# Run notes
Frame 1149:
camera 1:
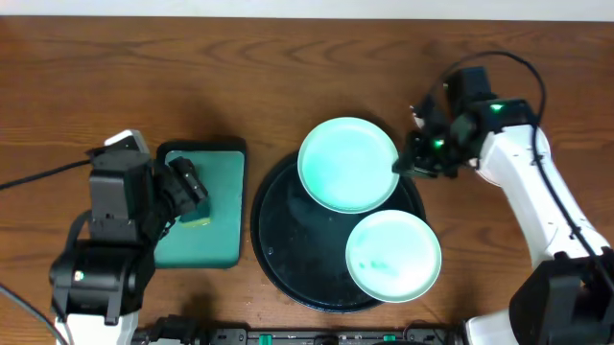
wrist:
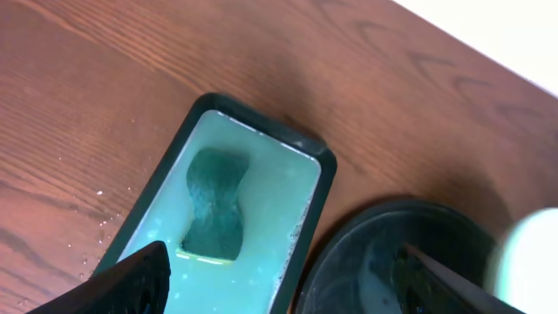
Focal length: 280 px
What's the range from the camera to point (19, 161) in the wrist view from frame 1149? 29.8 centimeters
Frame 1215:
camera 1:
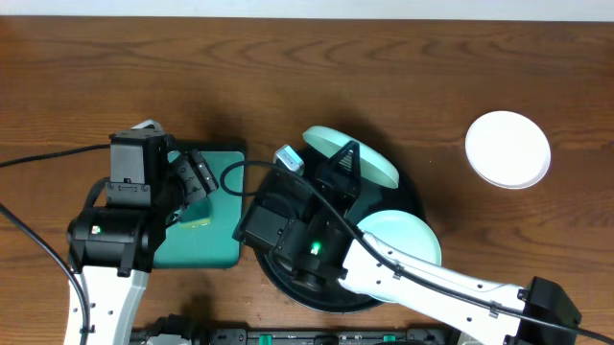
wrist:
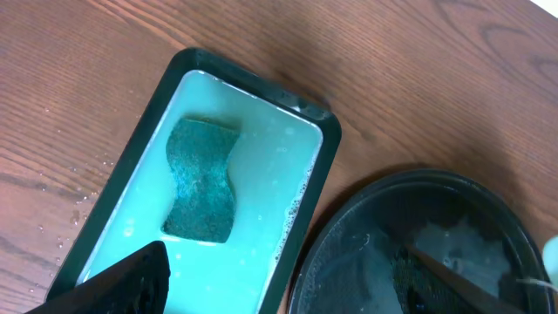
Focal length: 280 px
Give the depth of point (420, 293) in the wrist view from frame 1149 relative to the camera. 7.8 centimeters
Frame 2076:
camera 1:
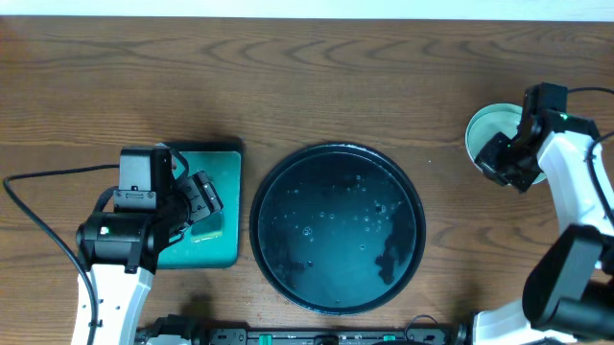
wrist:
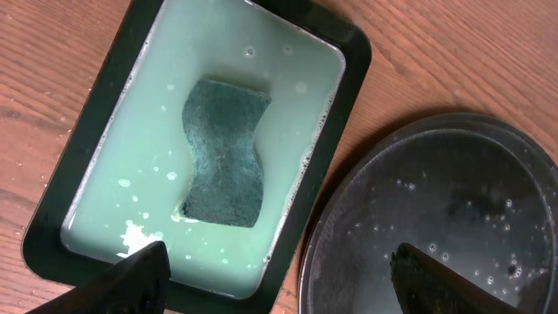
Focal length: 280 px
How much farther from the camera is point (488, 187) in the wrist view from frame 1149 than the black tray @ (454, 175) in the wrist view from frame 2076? 14.3 centimeters
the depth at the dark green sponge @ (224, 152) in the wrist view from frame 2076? 22.8 centimeters
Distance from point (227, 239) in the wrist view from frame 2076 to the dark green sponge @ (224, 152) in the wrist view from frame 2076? 8.4 centimeters
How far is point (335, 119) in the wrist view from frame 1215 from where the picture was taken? 31.7 centimeters
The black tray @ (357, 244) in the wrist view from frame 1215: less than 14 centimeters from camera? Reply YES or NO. NO
